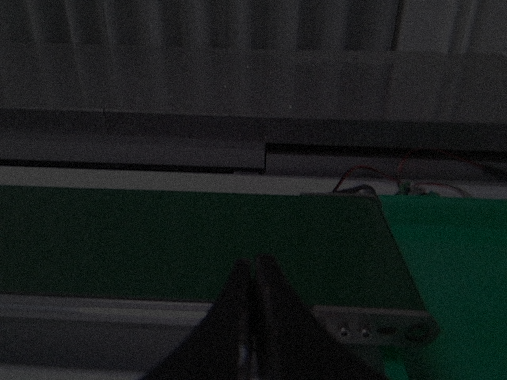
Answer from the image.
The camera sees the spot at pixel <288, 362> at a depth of 6.4 centimeters.
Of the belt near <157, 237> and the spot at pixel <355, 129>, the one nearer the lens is the belt near <157, 237>.
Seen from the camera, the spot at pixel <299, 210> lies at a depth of 36.3 centimeters.
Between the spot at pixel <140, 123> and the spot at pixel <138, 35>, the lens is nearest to the spot at pixel <140, 123>.
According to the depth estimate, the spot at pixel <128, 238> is 32.3 centimeters from the camera.
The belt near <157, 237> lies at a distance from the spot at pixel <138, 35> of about 84.4 centimeters.
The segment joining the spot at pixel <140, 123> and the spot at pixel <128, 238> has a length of 26.0 centimeters.
